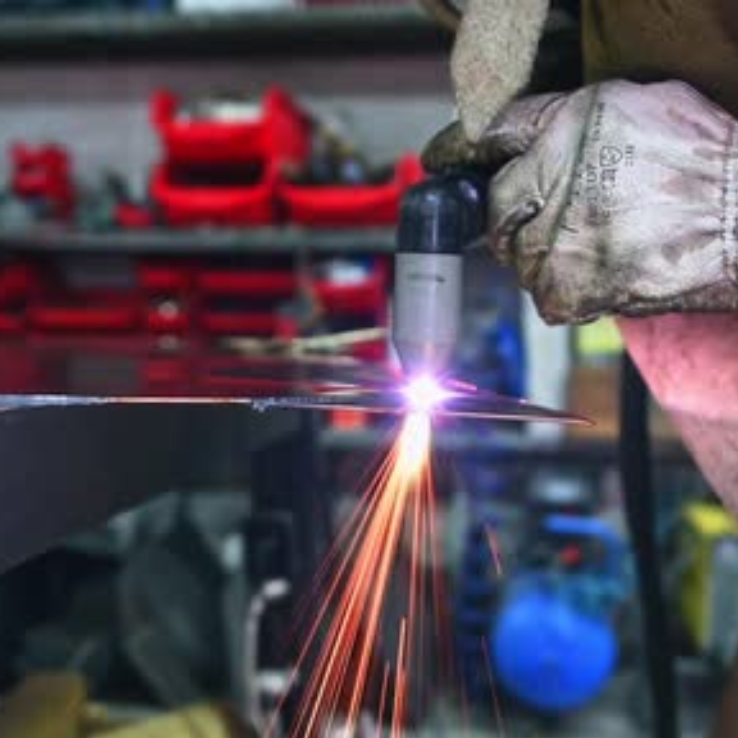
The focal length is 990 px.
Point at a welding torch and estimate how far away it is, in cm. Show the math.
Location: (434, 267)
Endpoints: (413, 377), (452, 172)
Apparent span = sqrt((452 - 413)^2 + (377 - 172)^2) = 209 px
Real span ≈ 11.1 cm
Distance = focal length * real span / apparent span = 990 * 11.1 / 209 = 52.6 cm
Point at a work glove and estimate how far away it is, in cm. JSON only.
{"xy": [677, 201], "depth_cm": 47.3}
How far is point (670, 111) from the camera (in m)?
0.48
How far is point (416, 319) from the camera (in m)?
0.53
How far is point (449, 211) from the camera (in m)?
0.52
